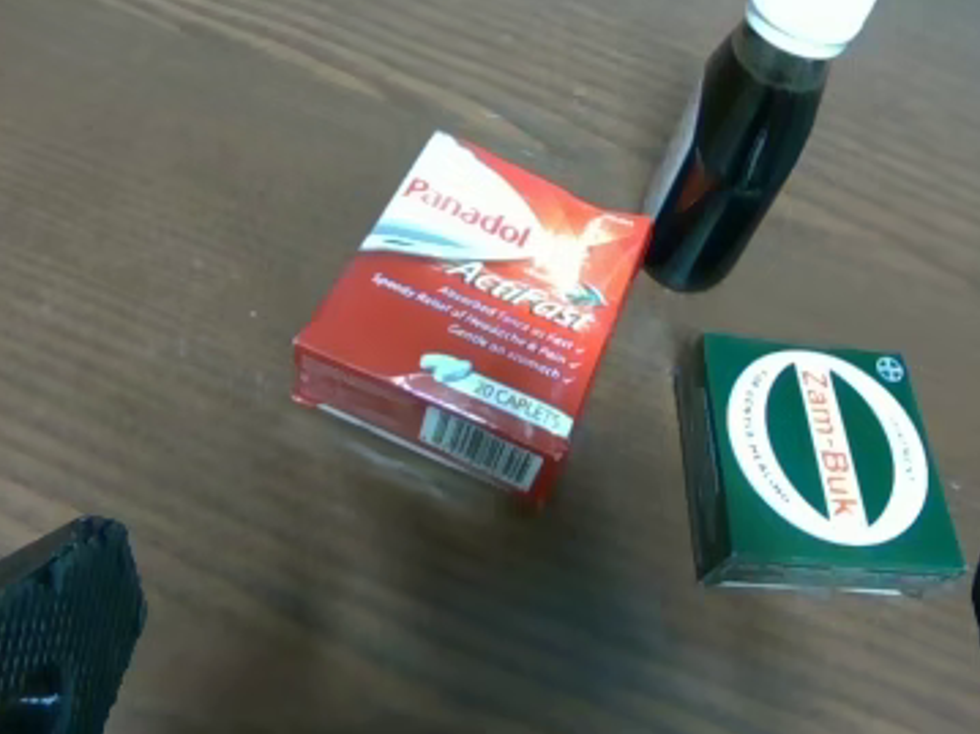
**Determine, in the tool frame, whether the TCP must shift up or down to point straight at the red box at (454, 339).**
down

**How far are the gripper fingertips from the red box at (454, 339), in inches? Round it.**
5 in

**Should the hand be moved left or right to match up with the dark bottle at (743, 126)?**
right

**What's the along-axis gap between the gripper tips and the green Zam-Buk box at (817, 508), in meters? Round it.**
0.10 m

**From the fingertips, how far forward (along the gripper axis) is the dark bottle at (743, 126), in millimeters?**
160 mm

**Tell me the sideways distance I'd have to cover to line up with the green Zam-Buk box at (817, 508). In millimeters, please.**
right by 71 mm

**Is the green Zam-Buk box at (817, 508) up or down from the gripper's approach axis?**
down

